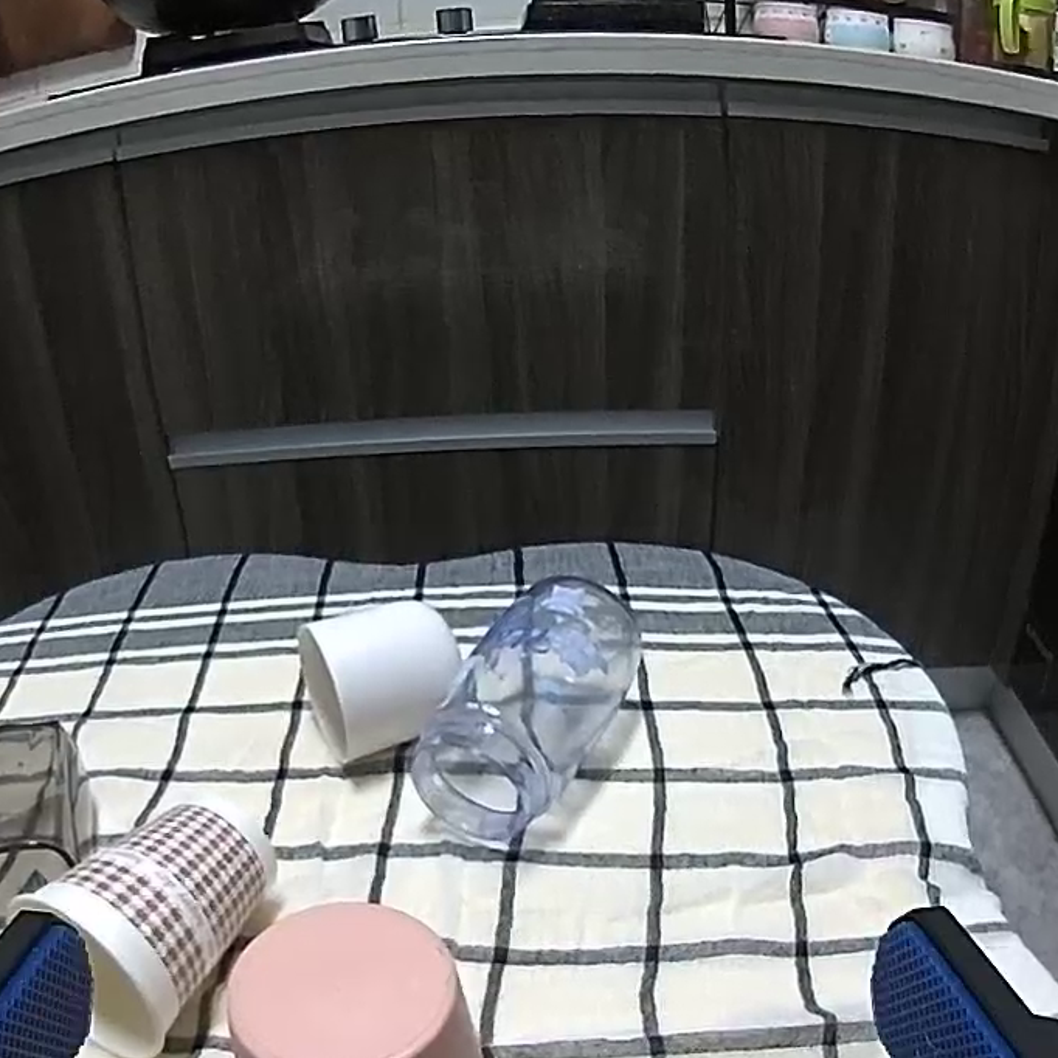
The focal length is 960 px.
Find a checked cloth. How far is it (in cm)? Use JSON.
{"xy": [701, 1057], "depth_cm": 30.6}
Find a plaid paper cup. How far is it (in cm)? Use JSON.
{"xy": [159, 917], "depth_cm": 30.6}
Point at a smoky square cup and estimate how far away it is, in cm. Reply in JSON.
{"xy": [3, 816], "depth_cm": 35.1}
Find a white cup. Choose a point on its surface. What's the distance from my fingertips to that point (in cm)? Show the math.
Where the fingertips would meet: at (493, 912), depth ≈ 12.9 cm
White cup: at (379, 664), depth ≈ 42.6 cm
Ahead = object depth - fingertip depth = 42.6 - 12.9 = 29.7 cm
Right of the fingertips ≈ -4.8 cm
Down from the fingertips ≈ -2.9 cm
Straight-line distance = sqrt(ahead^2 + right^2 + down^2) = sqrt(29.7^2 + (-4.8)^2 + (-2.9)^2) = 30.2 cm
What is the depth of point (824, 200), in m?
0.821
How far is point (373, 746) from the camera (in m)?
0.439
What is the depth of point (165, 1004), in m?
0.293
